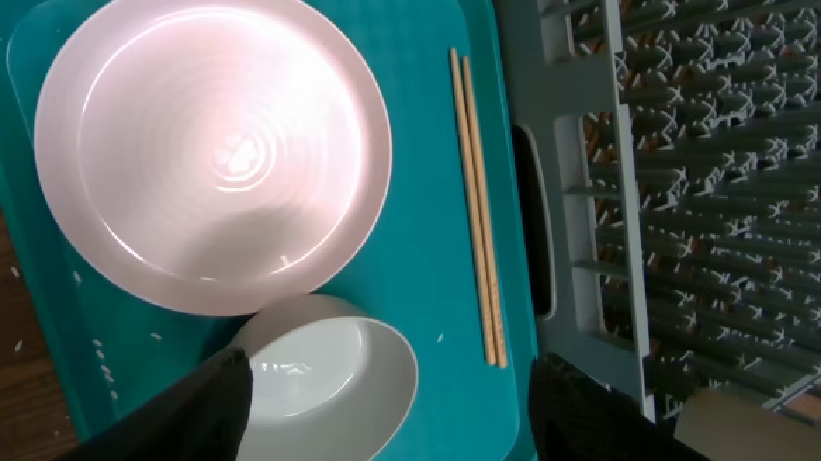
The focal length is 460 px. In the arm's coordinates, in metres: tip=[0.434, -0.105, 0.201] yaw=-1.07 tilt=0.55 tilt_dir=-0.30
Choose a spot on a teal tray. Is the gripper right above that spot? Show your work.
Teal tray: at (96, 363)
Where the gripper would land: (258, 238)
Error right in the picture ≈ -0.090 m
Error up in the picture ≈ -0.067 m
Picture right, in the arm's axes = (cos(yaw), sin(yaw)) = (cos(-1.07), sin(-1.07)) = (0.480, -0.877)
Picture up, in the arm's axes = (-sin(yaw), cos(yaw)) = (0.877, 0.480)
Move = error right * picture right + error up * picture up = -0.090 * (0.480, -0.877) + (-0.067) * (0.877, 0.480) = (-0.102, 0.047) m
Target = tip + move = (0.434, -0.105) + (-0.102, 0.047) = (0.332, -0.058) m
Distance to move = sqrt((-0.102)^2 + 0.047^2) = 0.112 m
Lined up (within 0.02 m)? 0.112 >= 0.02, so no
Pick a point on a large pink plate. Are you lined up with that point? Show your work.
Large pink plate: at (215, 138)
Where the gripper would land: (258, 238)
Error right in the picture ≈ -0.023 m
Error up in the picture ≈ 0.060 m
Picture right, in the arm's axes = (cos(yaw), sin(yaw)) = (cos(-1.07), sin(-1.07)) = (0.480, -0.877)
Picture up, in the arm's axes = (-sin(yaw), cos(yaw)) = (0.877, 0.480)
Move = error right * picture right + error up * picture up = -0.023 * (0.480, -0.877) + 0.060 * (0.877, 0.480) = (0.042, 0.049) m
Target = tip + move = (0.434, -0.105) + (0.042, 0.049) = (0.476, -0.056) m
Distance to move = sqrt(0.042^2 + 0.049^2) = 0.065 m
Lined up (within 0.02 m)? 0.065 >= 0.02, so no
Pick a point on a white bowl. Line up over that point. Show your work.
White bowl: at (342, 384)
Where the gripper would land: (258, 238)
Error right in the picture ≈ 0.053 m
Error up in the picture ≈ -0.103 m
Picture right, in the arm's axes = (cos(yaw), sin(yaw)) = (cos(-1.07), sin(-1.07)) = (0.480, -0.877)
Picture up, in the arm's axes = (-sin(yaw), cos(yaw)) = (0.877, 0.480)
Move = error right * picture right + error up * picture up = 0.053 * (0.480, -0.877) + (-0.103) * (0.877, 0.480) = (-0.065, -0.096) m
Target = tip + move = (0.434, -0.105) + (-0.065, -0.096) = (0.369, -0.201) m
Distance to move = sqrt((-0.065)^2 + (-0.096)^2) = 0.116 m
Lined up to begin with (within 0.02 m)? 0.116 >= 0.02, so no
